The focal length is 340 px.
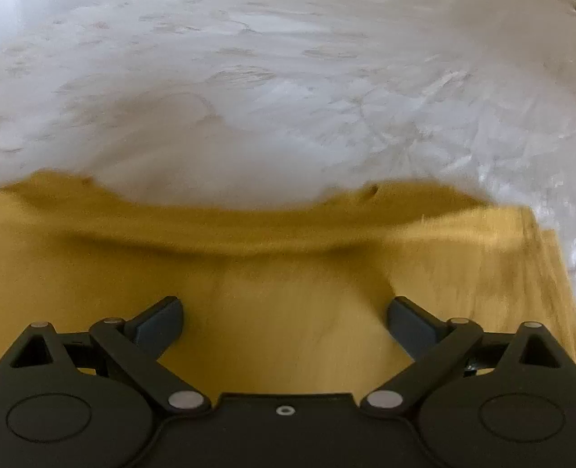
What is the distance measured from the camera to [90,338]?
0.264 ft

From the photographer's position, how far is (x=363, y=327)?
0.134 meters

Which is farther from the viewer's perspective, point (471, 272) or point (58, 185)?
point (58, 185)

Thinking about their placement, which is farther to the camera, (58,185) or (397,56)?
(397,56)

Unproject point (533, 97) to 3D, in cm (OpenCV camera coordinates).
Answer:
(29.4, -16.3, 30.0)

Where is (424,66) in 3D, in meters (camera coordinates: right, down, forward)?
(0.151, -0.186, 0.320)

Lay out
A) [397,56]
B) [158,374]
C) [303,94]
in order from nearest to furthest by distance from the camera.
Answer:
[158,374] → [303,94] → [397,56]

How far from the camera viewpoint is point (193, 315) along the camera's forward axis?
0.136 meters

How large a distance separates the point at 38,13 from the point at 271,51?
1.187m

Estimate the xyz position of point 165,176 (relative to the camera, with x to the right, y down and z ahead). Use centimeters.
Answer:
(-7.6, -3.6, 19.9)

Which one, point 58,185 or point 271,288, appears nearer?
point 271,288

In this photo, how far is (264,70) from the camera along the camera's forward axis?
0.293 metres

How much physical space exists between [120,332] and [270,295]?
0.223 feet

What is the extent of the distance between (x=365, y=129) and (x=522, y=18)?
2.046ft

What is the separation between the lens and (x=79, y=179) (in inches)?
7.65

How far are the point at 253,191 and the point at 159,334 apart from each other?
0.105 meters

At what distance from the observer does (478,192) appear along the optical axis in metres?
0.199

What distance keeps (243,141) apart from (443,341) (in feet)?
0.600

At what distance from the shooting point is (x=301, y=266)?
0.149 metres

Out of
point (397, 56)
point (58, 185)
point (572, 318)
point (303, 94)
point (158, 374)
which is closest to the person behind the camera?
point (158, 374)

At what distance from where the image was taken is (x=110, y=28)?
0.413 meters

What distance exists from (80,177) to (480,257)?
0.245 meters

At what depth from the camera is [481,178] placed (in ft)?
0.681
